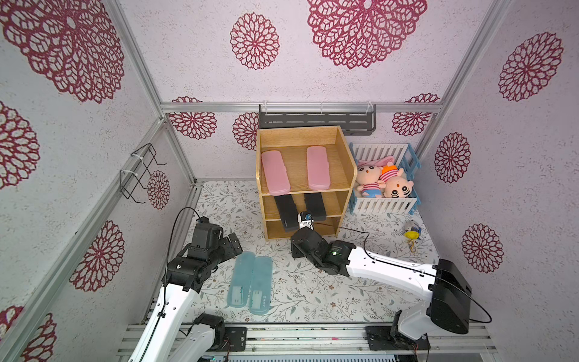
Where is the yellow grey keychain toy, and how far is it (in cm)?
(414, 233), 97.4 cm
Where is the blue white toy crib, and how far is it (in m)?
(404, 156), 1.155 m
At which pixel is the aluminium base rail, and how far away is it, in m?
(322, 338), 0.769 m
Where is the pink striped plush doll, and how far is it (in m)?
(368, 173), 1.051 m
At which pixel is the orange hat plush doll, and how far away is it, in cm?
(391, 180), 106.1 cm
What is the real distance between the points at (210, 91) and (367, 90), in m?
0.642
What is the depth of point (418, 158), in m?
1.135
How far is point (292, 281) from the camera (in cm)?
88.6
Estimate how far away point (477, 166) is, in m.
0.812
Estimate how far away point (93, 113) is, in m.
0.643
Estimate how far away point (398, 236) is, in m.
1.015
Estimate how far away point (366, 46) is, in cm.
80.0
